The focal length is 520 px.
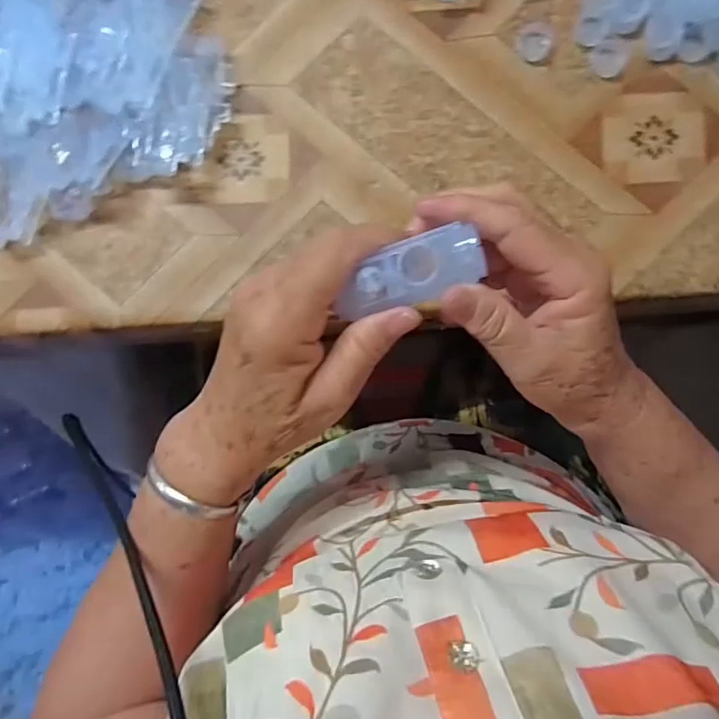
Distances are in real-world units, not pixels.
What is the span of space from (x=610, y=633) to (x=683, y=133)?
0.307 metres

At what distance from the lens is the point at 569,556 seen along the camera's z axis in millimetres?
237

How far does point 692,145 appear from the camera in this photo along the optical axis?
1.104ft

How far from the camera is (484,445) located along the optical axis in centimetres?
41.7

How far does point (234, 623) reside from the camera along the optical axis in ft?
0.806

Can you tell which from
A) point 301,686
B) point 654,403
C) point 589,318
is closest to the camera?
point 301,686

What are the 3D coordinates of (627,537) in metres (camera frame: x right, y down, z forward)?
(0.128, 0.086, 0.250)

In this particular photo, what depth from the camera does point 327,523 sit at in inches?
12.67

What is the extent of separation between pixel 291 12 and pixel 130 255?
7.56 inches

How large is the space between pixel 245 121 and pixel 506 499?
0.958ft

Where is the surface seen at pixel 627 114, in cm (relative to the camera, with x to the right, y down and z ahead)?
(17.4, -16.0, 34.0)

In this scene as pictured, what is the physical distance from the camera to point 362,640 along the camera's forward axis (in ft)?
0.703

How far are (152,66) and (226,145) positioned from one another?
5.8 centimetres

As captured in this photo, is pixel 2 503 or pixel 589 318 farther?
pixel 2 503

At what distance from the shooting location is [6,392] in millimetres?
628

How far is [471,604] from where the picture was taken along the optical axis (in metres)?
0.225

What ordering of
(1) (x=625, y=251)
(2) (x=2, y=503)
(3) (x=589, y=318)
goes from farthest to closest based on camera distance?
(2) (x=2, y=503) → (1) (x=625, y=251) → (3) (x=589, y=318)

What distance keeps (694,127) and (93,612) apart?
18.52 inches

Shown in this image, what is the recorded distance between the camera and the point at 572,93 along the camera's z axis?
0.340 meters

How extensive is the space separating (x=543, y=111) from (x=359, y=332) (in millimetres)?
217

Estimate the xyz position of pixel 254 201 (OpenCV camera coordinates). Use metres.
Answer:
(-0.070, -0.104, 0.344)

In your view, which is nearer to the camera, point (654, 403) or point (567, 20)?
point (654, 403)

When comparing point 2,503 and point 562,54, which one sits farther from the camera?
point 2,503
